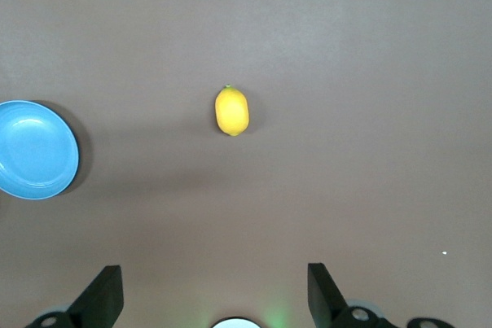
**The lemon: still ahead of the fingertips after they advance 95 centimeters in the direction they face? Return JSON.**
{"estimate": false}

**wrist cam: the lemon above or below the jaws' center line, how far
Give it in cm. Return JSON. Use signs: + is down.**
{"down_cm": -9}

